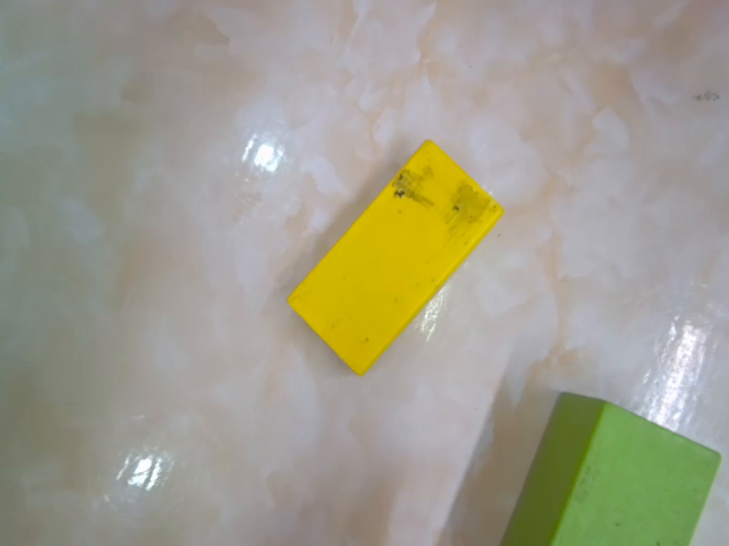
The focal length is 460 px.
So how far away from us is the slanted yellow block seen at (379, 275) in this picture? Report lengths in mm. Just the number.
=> 129
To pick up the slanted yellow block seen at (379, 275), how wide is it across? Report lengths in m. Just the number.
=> 0.029
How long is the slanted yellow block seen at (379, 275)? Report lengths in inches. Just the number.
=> 2.3
